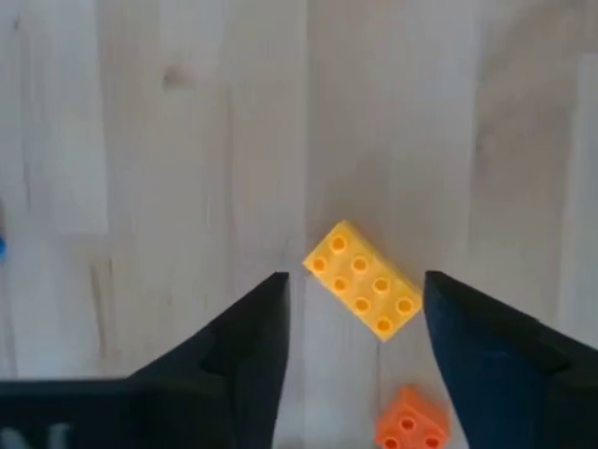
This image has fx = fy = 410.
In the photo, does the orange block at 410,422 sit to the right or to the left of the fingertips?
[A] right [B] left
[A] right
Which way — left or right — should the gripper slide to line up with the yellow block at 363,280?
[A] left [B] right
[B] right
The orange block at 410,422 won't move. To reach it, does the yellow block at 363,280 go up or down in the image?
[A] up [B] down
[B] down
